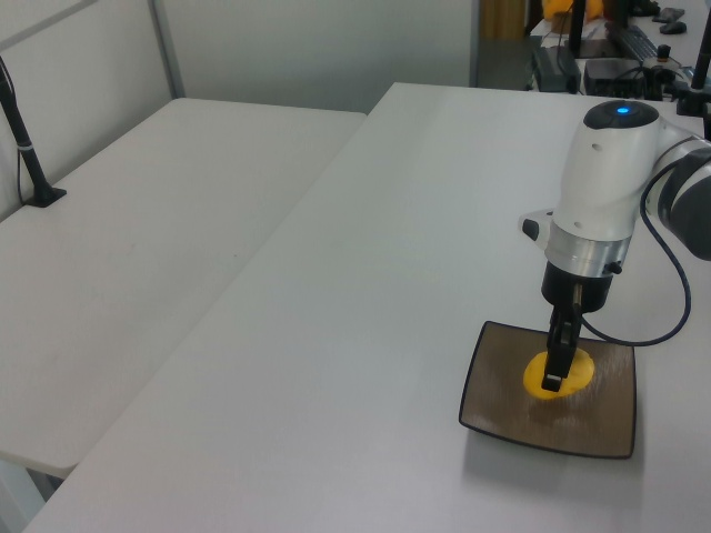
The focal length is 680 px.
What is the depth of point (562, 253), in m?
0.752
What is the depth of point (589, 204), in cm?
70.7
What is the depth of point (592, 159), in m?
0.686
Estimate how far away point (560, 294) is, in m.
0.782
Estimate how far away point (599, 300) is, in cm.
77.9
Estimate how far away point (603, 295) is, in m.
0.778
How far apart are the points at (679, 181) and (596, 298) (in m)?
0.160
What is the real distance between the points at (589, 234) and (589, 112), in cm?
12.8
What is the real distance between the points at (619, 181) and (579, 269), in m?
0.110
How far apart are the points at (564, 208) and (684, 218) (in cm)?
12.0
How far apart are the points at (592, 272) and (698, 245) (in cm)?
11.2
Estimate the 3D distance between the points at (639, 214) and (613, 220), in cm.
5.6
